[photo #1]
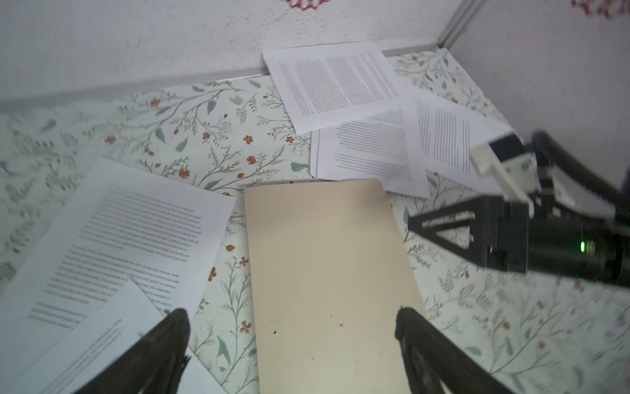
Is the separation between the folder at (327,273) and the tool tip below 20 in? Yes.
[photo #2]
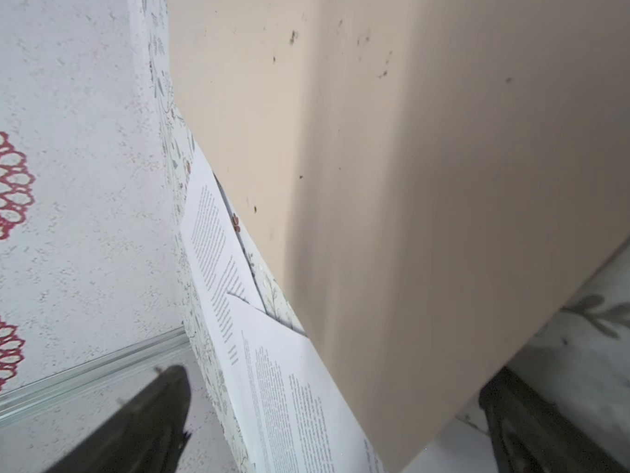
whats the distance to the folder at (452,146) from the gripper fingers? Distance from the fingertips to the folder at (452,146): 2.9 in.
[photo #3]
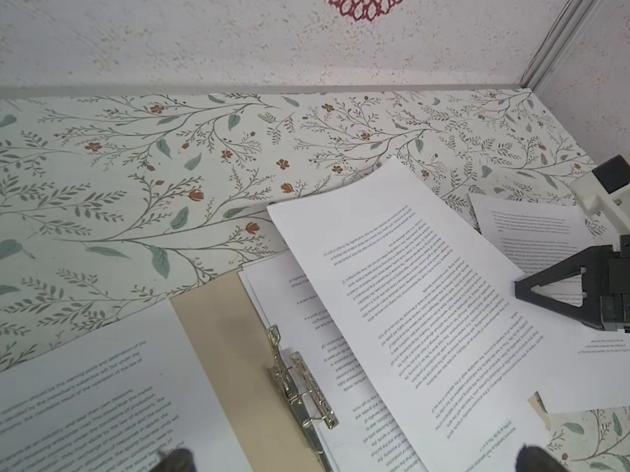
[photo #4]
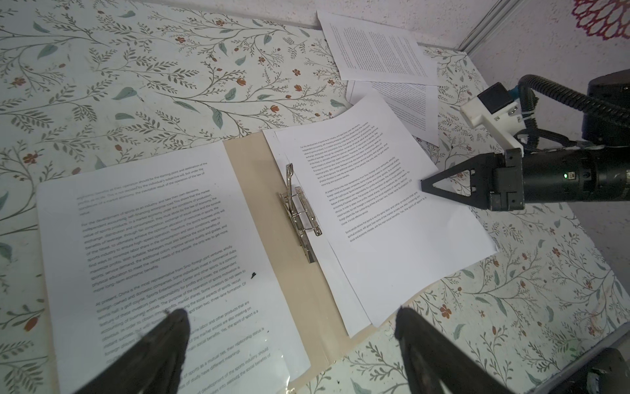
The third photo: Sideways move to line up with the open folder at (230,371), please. To be in line with the open folder at (230,371), the fingertips should slide 4.5 in to the left.
